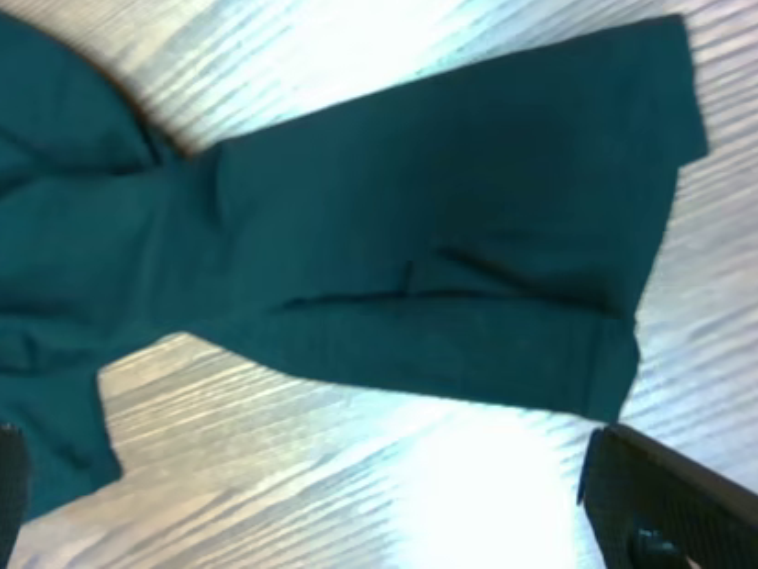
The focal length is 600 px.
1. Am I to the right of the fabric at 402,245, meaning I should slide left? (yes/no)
No
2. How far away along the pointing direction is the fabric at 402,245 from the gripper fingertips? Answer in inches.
9.4 in
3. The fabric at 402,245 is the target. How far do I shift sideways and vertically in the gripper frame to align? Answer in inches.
Right 2.2 in, then down 3.0 in
